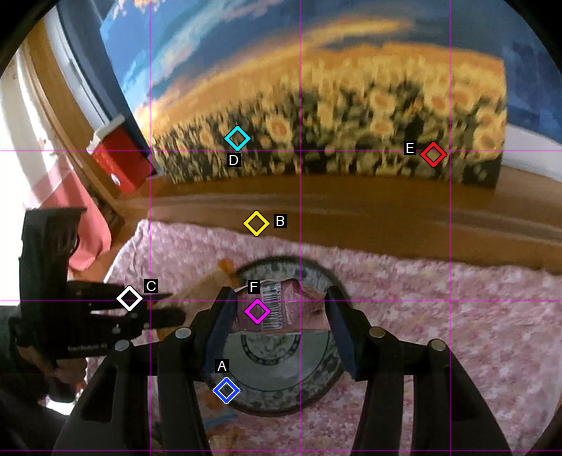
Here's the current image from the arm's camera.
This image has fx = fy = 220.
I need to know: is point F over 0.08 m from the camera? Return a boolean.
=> true
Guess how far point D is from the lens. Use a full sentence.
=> Seen from the camera, point D lies at a depth of 0.232 m.
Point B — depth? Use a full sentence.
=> The camera depth at point B is 0.263 m.
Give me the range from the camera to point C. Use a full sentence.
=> The z-distance from the camera to point C is 0.167 m.
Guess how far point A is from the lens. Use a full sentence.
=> The estimated depth of point A from the camera is 0.172 m.
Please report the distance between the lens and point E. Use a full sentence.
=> Point E has a depth from the camera of 0.142 m.
